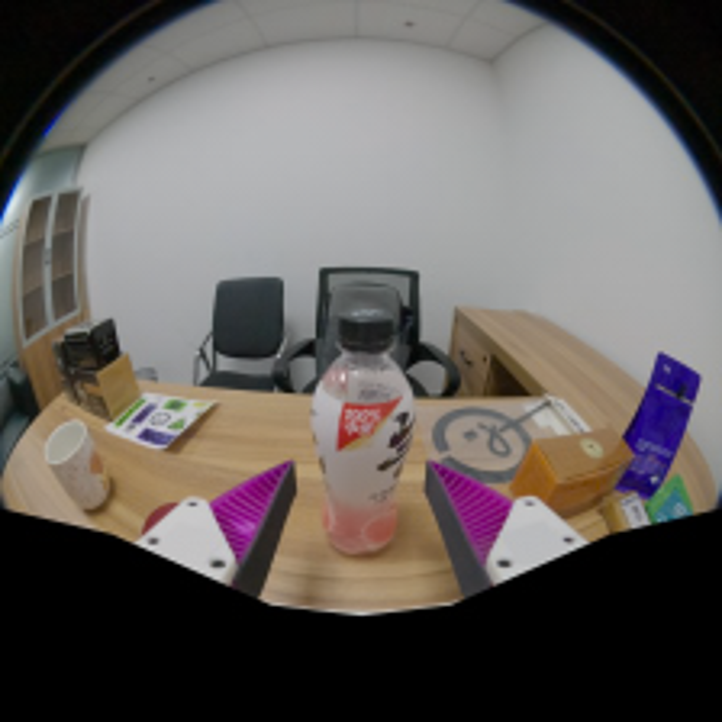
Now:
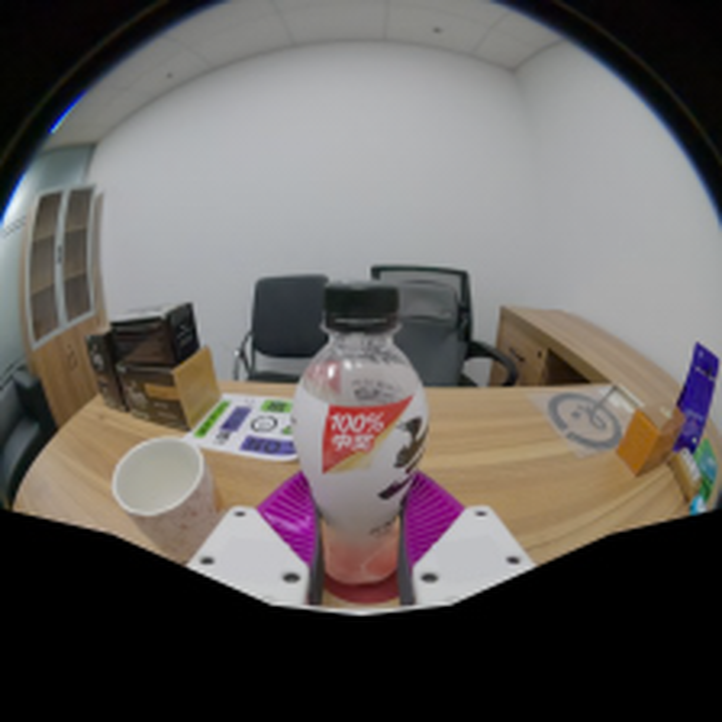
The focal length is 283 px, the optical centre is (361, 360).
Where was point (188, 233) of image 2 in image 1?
[161, 237]
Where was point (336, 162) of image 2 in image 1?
[298, 165]
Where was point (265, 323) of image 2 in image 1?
[224, 325]
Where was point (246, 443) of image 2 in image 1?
[142, 433]
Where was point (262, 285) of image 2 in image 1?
[222, 288]
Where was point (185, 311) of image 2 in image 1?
[107, 326]
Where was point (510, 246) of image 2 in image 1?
[476, 246]
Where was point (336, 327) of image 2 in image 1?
moved
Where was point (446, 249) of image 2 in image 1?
[406, 250]
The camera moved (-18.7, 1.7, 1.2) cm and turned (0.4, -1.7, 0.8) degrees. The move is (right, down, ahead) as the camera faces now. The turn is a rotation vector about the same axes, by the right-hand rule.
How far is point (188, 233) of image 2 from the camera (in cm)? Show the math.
Same point in image 1: (161, 237)
Lens distortion: too large to triangulate
Estimated depth ~ 134.4 cm
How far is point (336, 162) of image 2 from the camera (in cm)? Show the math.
Same point in image 1: (298, 165)
Lens distortion: too large to triangulate
Estimated depth ~ 122.4 cm
